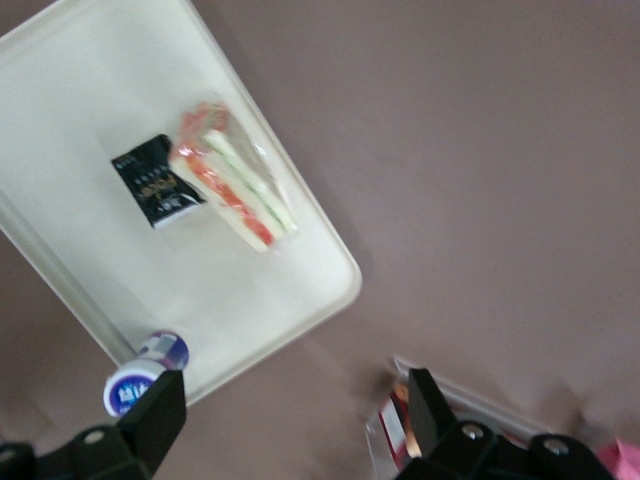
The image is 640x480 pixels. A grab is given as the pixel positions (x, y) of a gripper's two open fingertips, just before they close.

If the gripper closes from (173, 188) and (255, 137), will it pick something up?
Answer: Yes

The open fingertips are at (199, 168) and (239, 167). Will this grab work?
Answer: No

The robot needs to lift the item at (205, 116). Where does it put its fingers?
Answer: [[186, 204], [276, 157]]

